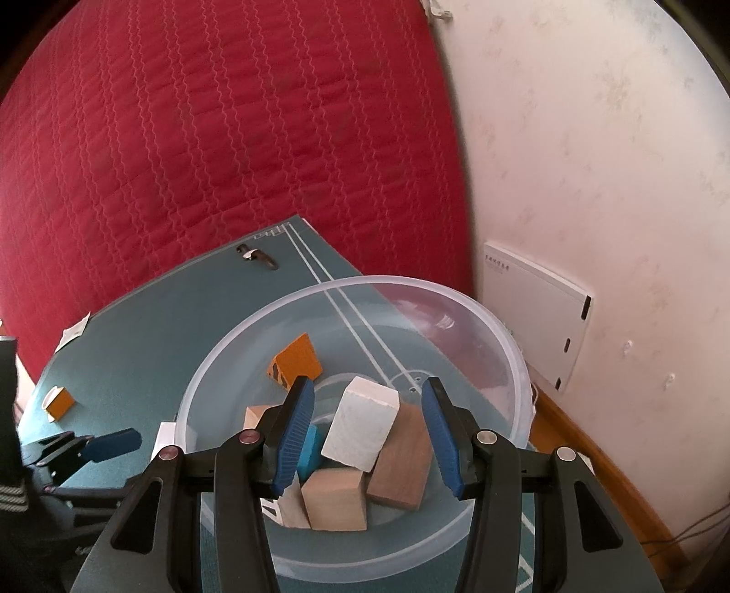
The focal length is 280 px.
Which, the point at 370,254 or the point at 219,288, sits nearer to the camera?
the point at 219,288

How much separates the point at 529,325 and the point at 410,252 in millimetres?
413

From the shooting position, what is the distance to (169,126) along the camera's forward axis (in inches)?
16.28

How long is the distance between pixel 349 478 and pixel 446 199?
779 millimetres

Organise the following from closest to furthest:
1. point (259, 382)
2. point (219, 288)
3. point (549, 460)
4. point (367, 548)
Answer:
point (549, 460) → point (367, 548) → point (259, 382) → point (219, 288)

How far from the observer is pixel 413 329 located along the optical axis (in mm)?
229

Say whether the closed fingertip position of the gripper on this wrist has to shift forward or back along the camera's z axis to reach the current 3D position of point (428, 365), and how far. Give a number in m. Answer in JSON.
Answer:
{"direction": "forward", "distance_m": 0.068}

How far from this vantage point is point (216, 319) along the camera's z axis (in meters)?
0.312

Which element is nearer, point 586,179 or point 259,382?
point 259,382

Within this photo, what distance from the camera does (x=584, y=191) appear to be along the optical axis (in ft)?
1.356

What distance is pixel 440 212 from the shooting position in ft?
2.491

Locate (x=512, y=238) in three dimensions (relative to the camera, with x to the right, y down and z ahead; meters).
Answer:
(0.409, -0.197, 0.692)

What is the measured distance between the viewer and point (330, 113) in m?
0.538

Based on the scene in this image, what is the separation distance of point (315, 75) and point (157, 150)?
0.401m

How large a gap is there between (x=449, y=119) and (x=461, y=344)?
2.383 feet

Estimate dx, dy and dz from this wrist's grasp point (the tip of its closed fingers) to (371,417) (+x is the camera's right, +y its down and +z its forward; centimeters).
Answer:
(0.2, 1.9, 0.9)

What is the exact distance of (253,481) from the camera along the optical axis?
0.061 metres

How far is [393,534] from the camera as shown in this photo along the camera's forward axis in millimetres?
108

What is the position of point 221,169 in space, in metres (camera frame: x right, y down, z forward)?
(-0.323, -0.314, 0.514)

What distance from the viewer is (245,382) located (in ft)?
0.683

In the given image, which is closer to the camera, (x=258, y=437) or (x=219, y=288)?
(x=258, y=437)

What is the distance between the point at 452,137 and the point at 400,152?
17.8cm

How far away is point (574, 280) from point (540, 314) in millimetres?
159

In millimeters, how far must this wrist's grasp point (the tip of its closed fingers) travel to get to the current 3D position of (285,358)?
73

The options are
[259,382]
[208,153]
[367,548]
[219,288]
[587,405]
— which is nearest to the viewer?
[367,548]

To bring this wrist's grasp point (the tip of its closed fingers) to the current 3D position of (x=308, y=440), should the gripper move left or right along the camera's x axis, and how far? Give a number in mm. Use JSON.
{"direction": "left", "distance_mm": 32}

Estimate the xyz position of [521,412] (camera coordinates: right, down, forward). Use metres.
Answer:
(0.078, 0.051, 0.119)
